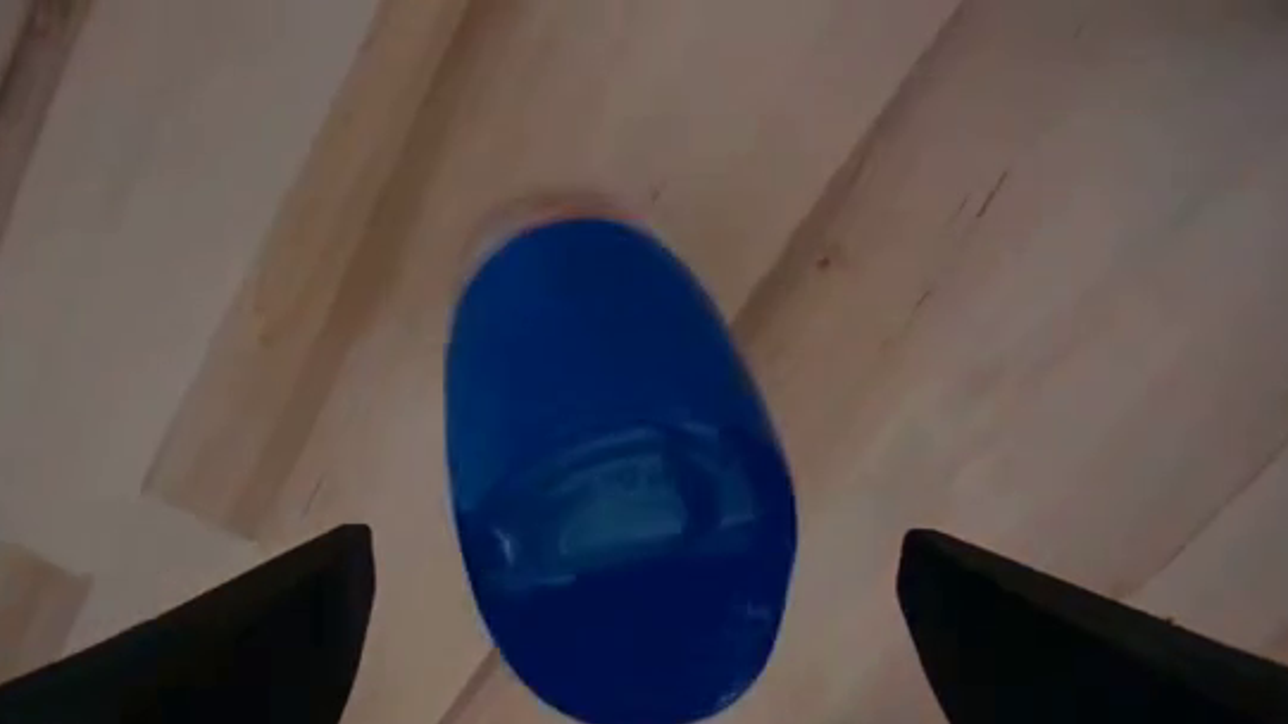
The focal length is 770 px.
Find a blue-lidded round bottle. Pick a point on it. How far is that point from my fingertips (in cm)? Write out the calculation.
Where the fingertips would meet: at (653, 570), depth ≈ 11.0 cm
Blue-lidded round bottle: at (620, 510), depth ≈ 8.4 cm
Forward = object depth − fingertip depth = 8.4 − 11.0 = -2.6 cm
Right of the fingertips ≈ -0.6 cm
Down from the fingertips ≈ -1.1 cm
Straight-line distance = √(forward² + right² + down²) = √((-2.6)² + (-0.6)² + (-1.1)²) = 2.9 cm
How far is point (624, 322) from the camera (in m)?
0.09
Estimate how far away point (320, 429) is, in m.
0.18
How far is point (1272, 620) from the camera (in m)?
0.21
